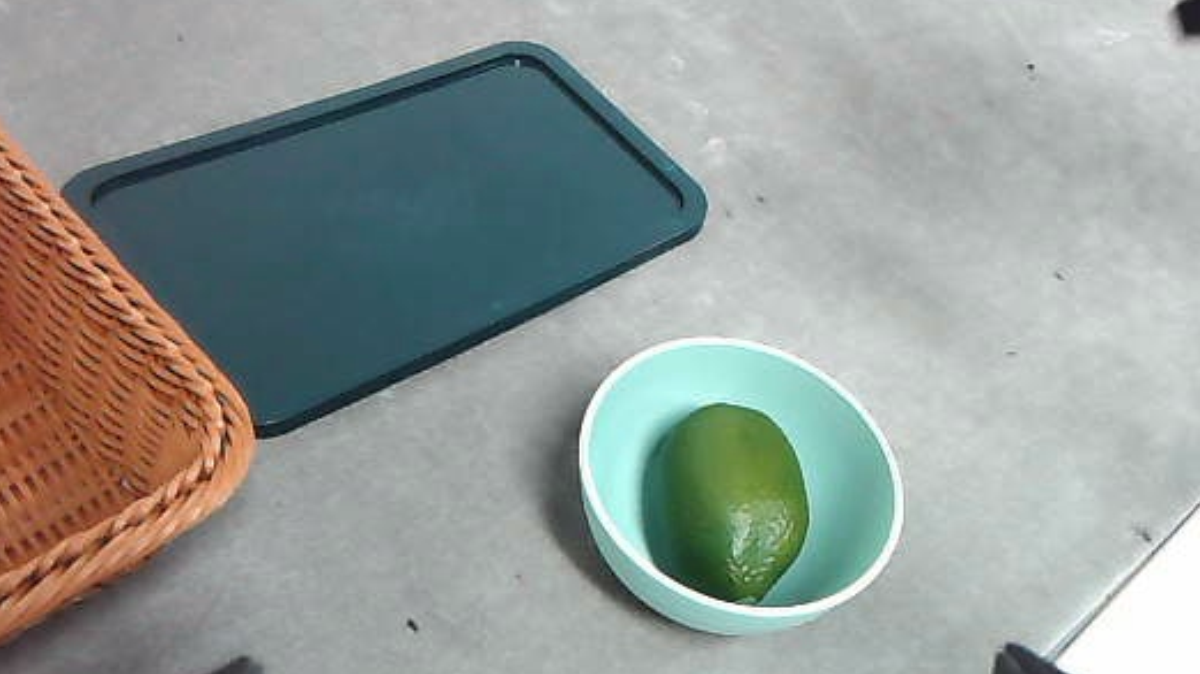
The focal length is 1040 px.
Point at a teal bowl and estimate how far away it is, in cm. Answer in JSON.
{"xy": [617, 431], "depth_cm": 40.9}
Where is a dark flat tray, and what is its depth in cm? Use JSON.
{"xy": [375, 221], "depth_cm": 48.9}
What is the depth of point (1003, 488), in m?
0.467
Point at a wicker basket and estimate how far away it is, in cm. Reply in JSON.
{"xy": [42, 454], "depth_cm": 37.8}
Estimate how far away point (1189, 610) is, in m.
0.447
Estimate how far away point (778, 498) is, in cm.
38.6
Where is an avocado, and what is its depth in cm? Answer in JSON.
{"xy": [729, 500], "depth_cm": 38.2}
